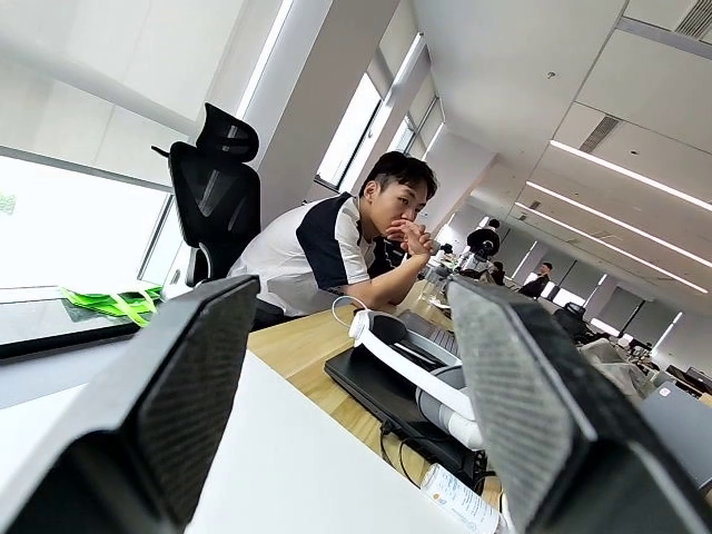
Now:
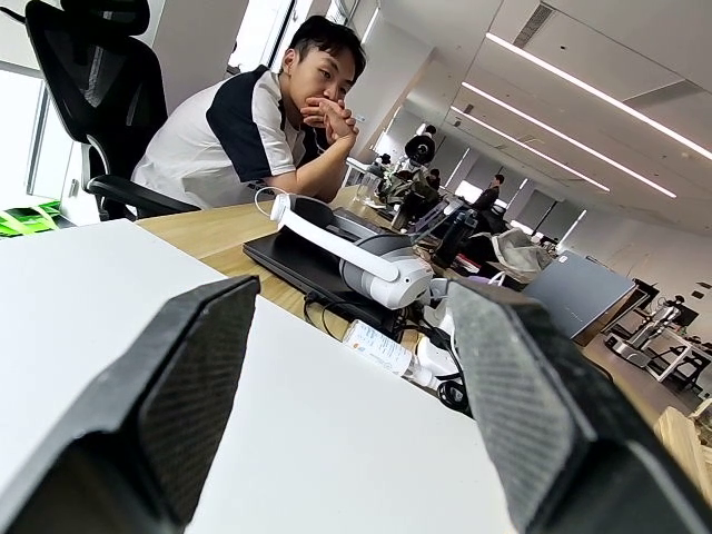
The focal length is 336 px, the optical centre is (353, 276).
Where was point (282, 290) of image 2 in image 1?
[357, 416]
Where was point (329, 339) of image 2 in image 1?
[404, 481]
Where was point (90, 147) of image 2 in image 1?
[198, 249]
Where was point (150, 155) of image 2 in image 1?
[244, 259]
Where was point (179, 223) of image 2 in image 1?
[270, 338]
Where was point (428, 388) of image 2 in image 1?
out of view
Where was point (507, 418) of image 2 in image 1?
on the gripper
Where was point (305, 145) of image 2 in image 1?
[375, 253]
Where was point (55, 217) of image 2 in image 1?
[155, 300]
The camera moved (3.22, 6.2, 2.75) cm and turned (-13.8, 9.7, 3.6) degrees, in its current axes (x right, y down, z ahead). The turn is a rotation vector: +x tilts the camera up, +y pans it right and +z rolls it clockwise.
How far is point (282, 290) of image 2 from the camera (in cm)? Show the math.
In image 1: (357, 416)
Lens distortion: small
Without the rotation = (357, 416) rotated by (13.8, -9.7, -3.6) degrees = (307, 330)
Shift in y = 330 - 290 = 40 px
Pixels from centre = 330 - 276 = 54 px
Depth = (focal length × move down - pixels from centre × move ahead) / shift = (336 × 6.2 - 54 × 2.75) / 40 = (2083.2 - 148.5) / 40 = 1934.7 / 40 = 48.4 cm
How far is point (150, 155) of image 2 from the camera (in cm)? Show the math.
In image 1: (244, 259)
Lens distortion: small
Without the rotation = (244, 259) rotated by (13.8, -9.7, -3.6) degrees = (167, 180)
Shift in y = 180 - 155 = 25 px
Pixels from centre = 180 - 276 = -96 px
Depth = (focal length × move down - pixels from centre × move ahead) / shift = (336 × 6.2 - (-96) × 2.75) / 25 = (2083.2 - (-264)) / 25 = 2347.2 / 25 = 93.9 cm
